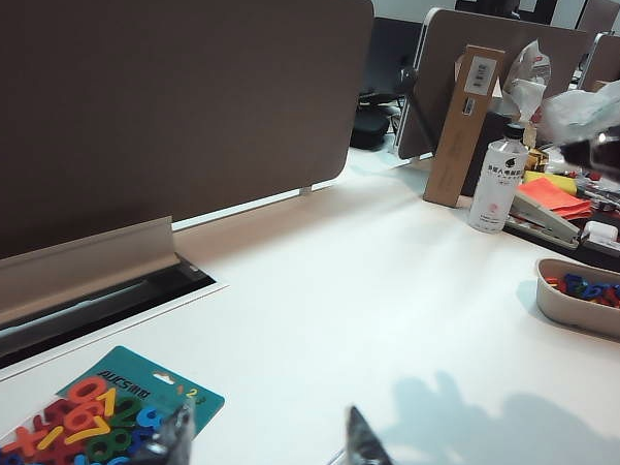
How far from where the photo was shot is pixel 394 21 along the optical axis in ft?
4.410

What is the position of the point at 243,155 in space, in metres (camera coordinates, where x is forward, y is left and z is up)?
(0.715, 0.101, 0.117)

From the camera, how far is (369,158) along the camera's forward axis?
1146 mm

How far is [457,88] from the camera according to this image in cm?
85.1

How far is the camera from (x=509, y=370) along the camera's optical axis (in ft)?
1.722

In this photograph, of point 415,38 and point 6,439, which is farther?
point 415,38

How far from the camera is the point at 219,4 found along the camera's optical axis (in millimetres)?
574

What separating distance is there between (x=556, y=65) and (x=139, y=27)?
1393 mm

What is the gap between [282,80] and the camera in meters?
0.705

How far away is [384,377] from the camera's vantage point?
0.488 metres

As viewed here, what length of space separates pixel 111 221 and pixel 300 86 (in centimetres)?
35.0

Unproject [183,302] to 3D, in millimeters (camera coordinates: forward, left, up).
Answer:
(552, 149, -82)

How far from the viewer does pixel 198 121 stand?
2.056 ft

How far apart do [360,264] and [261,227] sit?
0.171 meters

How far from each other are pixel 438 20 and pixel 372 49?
0.454 meters

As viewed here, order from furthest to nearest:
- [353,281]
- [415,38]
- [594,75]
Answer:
[594,75] → [415,38] → [353,281]

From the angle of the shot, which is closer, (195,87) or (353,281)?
(195,87)

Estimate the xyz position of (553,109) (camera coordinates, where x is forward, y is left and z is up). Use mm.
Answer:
(1489, -772, 391)

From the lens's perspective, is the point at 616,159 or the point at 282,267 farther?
the point at 282,267

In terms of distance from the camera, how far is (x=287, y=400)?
1.457 feet

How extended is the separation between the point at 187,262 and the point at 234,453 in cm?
29.5

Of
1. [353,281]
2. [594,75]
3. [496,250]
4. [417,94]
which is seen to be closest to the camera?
[353,281]

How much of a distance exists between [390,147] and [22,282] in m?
0.949
